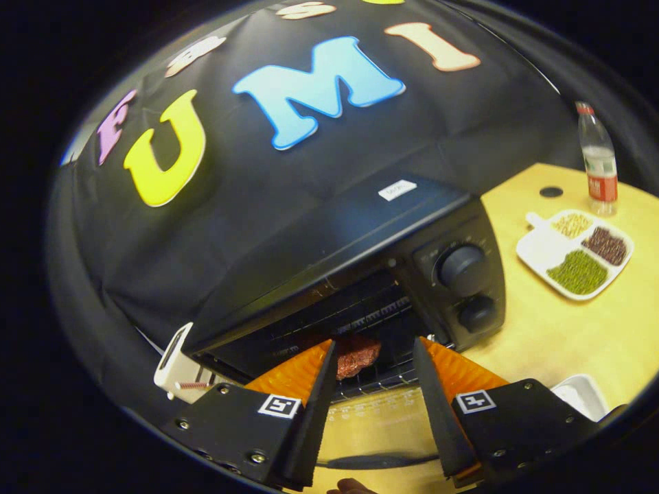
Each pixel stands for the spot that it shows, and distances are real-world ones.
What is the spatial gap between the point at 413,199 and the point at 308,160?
34.8 centimetres

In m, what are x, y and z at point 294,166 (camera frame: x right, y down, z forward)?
(-0.082, -0.196, 0.445)

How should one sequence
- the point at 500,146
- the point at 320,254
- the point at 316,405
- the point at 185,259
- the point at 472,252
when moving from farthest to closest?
the point at 185,259
the point at 500,146
the point at 320,254
the point at 472,252
the point at 316,405

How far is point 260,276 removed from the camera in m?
0.226

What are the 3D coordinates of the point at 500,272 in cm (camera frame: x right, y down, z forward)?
(13.3, 2.2, 13.4)

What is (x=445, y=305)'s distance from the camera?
0.489 feet

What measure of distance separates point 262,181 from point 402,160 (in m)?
0.309

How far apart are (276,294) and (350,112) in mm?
445

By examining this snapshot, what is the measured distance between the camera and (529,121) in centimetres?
29.3

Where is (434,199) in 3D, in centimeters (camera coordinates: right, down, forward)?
(7.1, -3.8, 13.8)

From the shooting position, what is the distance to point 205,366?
19.8cm

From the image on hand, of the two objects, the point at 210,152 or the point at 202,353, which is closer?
the point at 202,353

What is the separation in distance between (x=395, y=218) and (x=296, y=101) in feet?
1.438

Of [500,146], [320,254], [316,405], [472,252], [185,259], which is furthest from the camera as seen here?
[185,259]

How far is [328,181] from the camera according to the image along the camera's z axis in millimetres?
453

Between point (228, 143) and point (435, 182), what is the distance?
1.533ft

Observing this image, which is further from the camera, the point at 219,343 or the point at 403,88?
the point at 403,88

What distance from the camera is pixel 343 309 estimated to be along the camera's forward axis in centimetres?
28.0

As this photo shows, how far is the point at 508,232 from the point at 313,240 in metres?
0.312

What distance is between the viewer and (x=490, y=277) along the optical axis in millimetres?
136

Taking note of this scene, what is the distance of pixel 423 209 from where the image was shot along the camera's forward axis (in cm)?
13.3

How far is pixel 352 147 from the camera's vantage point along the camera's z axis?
42.5 centimetres

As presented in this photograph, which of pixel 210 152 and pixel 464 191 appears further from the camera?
pixel 210 152
